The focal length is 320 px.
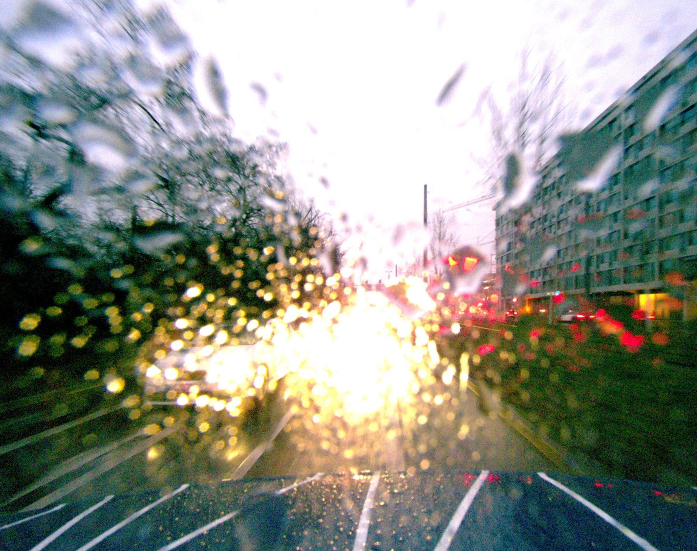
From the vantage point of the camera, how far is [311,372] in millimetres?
8702

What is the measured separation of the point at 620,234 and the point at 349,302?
50149 millimetres

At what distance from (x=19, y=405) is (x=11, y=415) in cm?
59

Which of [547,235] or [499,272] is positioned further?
[547,235]

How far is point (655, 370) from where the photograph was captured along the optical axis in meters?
6.77

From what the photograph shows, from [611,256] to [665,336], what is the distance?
130 ft

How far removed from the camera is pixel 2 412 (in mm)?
5968

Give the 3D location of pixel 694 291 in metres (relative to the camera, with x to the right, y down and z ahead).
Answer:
(40.95, 1.81, 34.02)

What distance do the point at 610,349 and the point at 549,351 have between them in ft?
8.17

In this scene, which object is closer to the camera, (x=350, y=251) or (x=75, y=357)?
(x=75, y=357)

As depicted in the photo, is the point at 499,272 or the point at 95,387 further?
the point at 499,272

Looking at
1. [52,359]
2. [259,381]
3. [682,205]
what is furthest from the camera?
[682,205]

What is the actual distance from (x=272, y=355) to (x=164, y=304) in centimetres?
894

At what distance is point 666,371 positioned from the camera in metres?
6.60

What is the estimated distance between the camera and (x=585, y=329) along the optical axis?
20412 millimetres

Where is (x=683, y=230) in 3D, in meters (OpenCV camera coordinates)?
(38.72, -5.18, 34.10)

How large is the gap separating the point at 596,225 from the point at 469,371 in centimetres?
5733

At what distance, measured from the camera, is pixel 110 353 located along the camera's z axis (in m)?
9.60

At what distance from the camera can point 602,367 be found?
7.32 meters

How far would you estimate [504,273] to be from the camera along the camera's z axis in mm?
35610

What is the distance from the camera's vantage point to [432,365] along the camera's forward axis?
861cm

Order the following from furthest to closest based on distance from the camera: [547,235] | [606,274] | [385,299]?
[547,235], [606,274], [385,299]

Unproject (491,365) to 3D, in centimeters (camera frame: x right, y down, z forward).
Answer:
(378, 235, 788)
